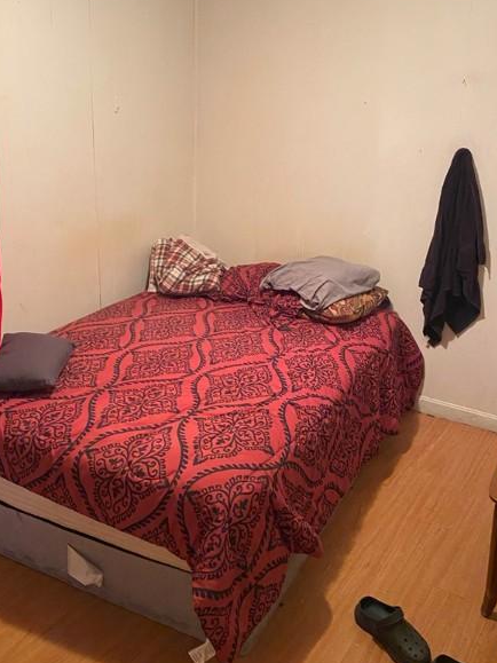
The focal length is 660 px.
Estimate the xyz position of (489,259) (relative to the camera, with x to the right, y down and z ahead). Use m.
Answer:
(1.16, -0.35, 3.17)

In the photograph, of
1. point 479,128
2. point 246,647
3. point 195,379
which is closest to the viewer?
point 246,647

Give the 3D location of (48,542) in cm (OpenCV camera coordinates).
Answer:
(-70, 73, 235)

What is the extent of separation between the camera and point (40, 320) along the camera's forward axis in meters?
3.15

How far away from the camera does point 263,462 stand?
2095 mm

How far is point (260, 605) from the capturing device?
6.65 ft

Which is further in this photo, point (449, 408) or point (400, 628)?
point (449, 408)

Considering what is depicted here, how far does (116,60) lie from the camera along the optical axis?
3.21 meters

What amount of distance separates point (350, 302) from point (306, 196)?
760 mm

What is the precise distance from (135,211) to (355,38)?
1.44 m

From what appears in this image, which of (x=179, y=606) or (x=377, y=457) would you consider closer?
(x=179, y=606)

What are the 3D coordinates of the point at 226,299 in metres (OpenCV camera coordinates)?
(-0.12, -0.17, 3.47)

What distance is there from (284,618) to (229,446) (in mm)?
640

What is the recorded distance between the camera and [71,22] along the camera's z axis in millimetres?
2936

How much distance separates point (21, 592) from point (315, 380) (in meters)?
1.29

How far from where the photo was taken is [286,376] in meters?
2.62

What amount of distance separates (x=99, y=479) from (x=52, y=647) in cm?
57

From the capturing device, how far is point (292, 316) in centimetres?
321

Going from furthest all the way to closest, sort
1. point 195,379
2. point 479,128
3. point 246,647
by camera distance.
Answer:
point 479,128
point 195,379
point 246,647

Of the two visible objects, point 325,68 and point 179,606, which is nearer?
point 179,606

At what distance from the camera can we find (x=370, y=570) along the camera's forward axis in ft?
8.16

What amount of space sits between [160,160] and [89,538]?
215cm

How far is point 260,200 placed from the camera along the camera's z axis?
3729mm
